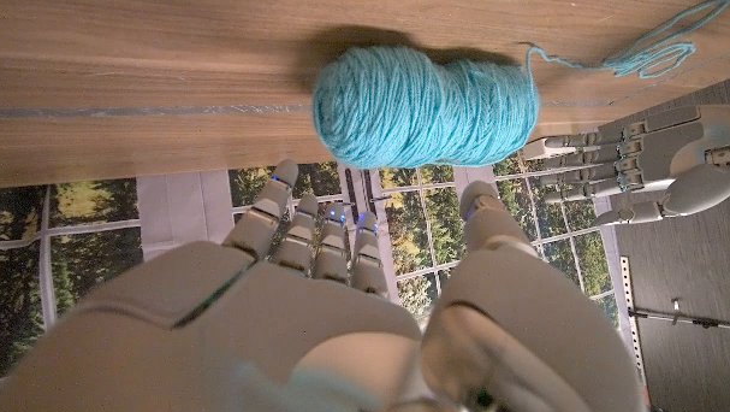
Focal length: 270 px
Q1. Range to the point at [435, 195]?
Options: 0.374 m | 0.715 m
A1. 0.715 m

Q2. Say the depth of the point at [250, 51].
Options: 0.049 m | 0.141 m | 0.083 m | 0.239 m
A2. 0.239 m

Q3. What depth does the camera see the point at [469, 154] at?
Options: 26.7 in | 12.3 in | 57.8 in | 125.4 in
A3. 12.3 in

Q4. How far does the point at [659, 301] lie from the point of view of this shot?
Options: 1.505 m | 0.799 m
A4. 1.505 m

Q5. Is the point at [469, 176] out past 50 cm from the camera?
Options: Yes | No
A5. Yes

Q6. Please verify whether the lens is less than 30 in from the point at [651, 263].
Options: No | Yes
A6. No

